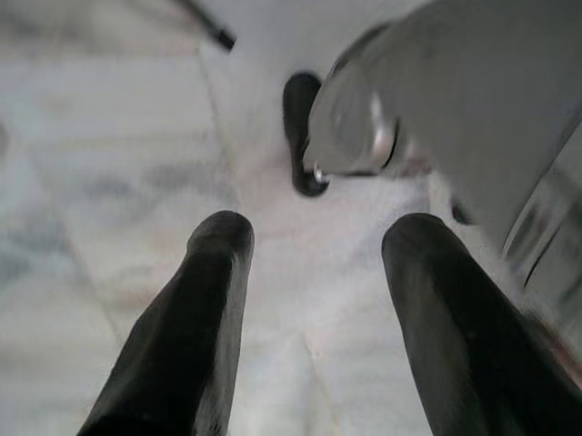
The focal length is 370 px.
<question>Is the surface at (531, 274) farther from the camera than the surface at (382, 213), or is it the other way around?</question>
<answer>The surface at (382, 213).</answer>
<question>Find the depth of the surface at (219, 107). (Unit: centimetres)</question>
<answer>Somewhere near 53.2cm.</answer>
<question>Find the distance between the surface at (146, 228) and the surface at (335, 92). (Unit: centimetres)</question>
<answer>Roughly 41.9cm.</answer>
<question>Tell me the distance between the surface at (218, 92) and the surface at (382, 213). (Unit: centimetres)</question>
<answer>I'd say 31.6cm.</answer>
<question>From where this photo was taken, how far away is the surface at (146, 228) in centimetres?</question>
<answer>Around 57.0cm.</answer>
